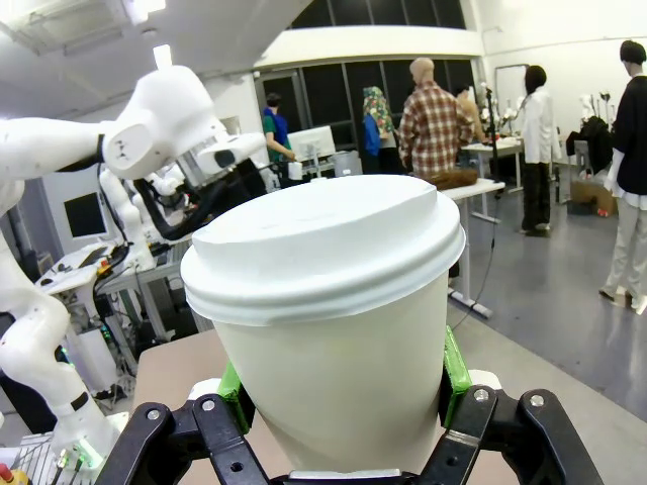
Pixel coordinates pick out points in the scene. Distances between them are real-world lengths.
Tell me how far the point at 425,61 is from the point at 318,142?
2.742m

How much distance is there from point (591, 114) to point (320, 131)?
387.1cm

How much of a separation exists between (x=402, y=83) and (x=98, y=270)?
20.940ft

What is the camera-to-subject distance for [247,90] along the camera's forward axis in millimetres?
5874

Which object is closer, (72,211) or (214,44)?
(72,211)

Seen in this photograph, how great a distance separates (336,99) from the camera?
6.363 m

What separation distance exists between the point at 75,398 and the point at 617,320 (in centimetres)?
278.3

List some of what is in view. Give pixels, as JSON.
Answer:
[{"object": "tall white paper cup", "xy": [329, 313]}]

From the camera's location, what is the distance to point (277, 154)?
428.0 centimetres

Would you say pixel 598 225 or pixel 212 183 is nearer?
pixel 212 183

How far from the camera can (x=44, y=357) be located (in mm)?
587

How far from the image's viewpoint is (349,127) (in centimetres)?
657.8

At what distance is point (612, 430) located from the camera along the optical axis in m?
1.146

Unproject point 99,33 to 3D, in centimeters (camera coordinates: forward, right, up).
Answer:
(228.9, -186.9, 181.5)

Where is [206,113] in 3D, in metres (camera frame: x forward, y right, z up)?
(0.472, -0.162, 0.191)

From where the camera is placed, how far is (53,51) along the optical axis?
218.3cm

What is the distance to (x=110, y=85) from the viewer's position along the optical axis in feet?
14.015

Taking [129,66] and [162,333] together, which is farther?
[129,66]
